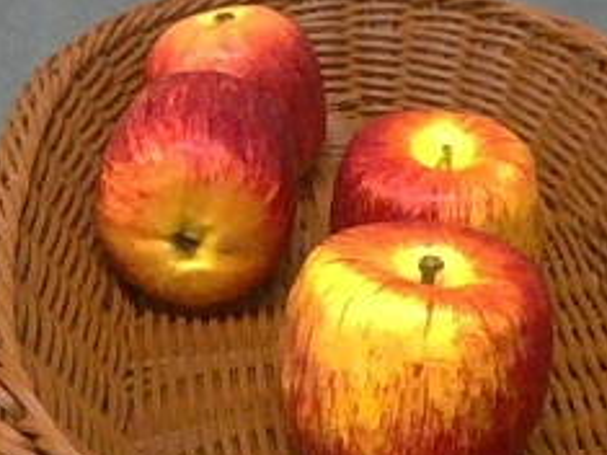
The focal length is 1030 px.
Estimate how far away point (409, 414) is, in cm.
23.1
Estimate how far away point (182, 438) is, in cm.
28.7
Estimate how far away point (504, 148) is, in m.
0.314
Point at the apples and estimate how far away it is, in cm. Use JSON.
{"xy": [417, 352], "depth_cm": 22.8}
